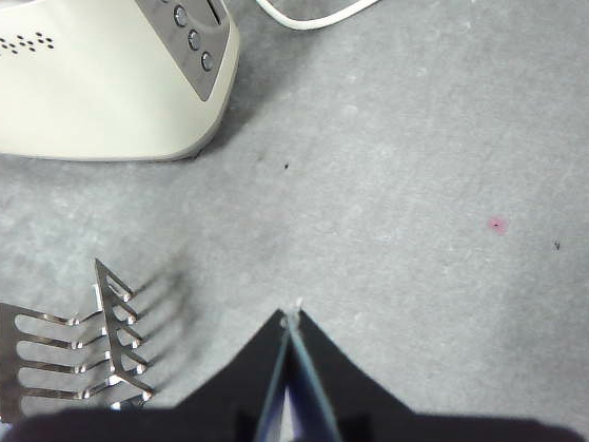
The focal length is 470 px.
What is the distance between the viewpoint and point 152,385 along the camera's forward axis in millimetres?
343

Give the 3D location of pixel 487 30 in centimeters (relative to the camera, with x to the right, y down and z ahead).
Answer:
(15.6, -15.5, 38.8)

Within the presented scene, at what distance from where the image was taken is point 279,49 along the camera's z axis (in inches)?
17.57

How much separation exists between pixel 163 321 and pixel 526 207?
27.2 cm

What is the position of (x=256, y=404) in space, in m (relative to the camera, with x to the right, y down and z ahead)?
(-0.006, 0.031, 0.081)

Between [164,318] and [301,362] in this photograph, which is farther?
[164,318]

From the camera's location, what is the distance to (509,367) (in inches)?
11.14

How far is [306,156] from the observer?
0.39 metres

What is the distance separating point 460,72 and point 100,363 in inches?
14.12

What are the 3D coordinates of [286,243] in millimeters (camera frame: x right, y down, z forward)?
(-6, 17, 360)

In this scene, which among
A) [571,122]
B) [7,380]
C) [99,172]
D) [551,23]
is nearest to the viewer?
[7,380]

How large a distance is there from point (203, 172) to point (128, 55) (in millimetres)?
127

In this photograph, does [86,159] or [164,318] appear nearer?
[164,318]

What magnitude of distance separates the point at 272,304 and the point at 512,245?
0.17 metres

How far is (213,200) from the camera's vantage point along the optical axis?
1.296ft

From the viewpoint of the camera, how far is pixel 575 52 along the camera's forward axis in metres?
0.36

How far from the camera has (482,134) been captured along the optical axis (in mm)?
351

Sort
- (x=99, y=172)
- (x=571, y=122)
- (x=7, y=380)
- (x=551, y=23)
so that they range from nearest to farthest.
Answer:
1. (x=7, y=380)
2. (x=571, y=122)
3. (x=551, y=23)
4. (x=99, y=172)

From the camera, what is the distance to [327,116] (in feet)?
1.31

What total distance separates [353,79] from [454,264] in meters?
0.18

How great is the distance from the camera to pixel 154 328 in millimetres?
361

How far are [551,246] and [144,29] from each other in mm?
291

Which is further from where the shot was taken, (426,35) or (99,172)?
(99,172)
